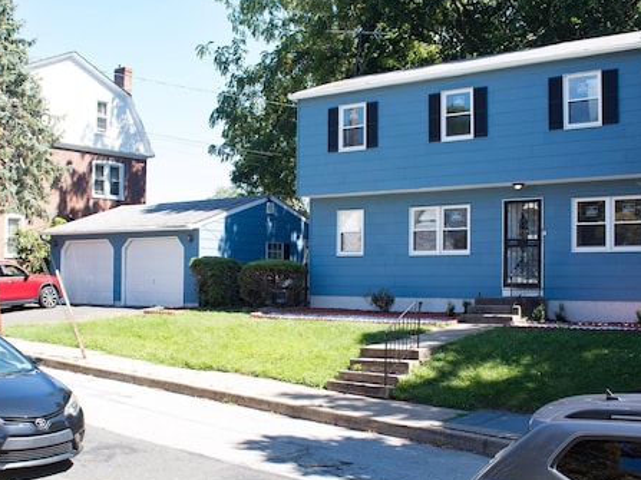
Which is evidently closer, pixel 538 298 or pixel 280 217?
pixel 538 298

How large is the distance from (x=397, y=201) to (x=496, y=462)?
55.5ft

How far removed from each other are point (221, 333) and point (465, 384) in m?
6.70

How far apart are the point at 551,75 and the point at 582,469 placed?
634 inches

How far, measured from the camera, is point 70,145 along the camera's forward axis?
3244 cm

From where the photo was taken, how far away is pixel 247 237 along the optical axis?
25509 millimetres

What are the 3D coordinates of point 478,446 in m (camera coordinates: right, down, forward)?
(1.92, 2.52, 8.83)

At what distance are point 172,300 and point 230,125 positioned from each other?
11639 mm

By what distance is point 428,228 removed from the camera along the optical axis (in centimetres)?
2001

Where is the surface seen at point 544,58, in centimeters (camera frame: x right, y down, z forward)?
(538, -439, 1793)

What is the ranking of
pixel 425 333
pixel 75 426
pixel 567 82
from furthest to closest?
pixel 567 82, pixel 425 333, pixel 75 426

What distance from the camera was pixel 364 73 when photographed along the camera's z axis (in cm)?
3013

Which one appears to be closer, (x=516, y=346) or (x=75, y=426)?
(x=75, y=426)

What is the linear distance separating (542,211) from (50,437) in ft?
46.5

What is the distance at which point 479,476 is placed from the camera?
3789mm

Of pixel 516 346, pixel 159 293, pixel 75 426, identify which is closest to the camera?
pixel 75 426

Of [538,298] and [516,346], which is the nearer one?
[516,346]

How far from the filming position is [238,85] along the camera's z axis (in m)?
33.3

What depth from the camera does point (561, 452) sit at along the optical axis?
350 cm

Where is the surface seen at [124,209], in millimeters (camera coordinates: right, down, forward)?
(-8448, -1297, 30680)

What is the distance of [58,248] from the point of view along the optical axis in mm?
28148

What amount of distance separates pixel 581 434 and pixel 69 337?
51.6 feet

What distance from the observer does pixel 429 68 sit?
2033 centimetres
